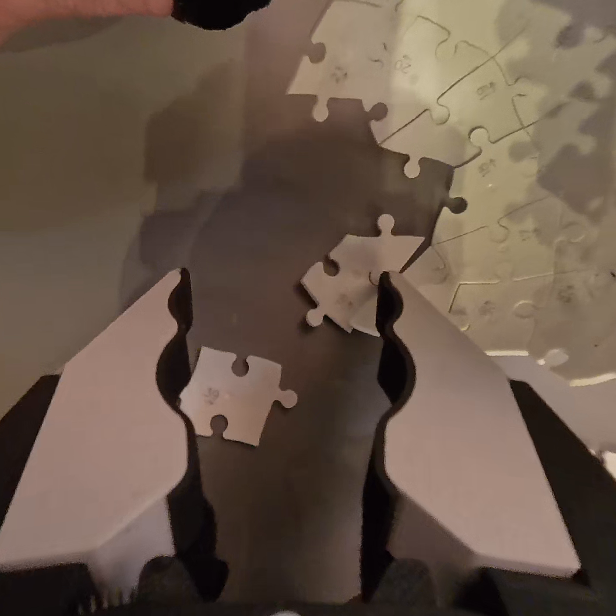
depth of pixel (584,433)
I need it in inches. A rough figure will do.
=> 6 in
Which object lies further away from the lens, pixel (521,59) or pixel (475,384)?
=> pixel (521,59)
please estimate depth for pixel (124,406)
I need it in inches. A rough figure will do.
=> 3 in
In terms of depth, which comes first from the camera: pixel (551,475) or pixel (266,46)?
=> pixel (551,475)
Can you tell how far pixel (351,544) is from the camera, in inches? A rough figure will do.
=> 6 in
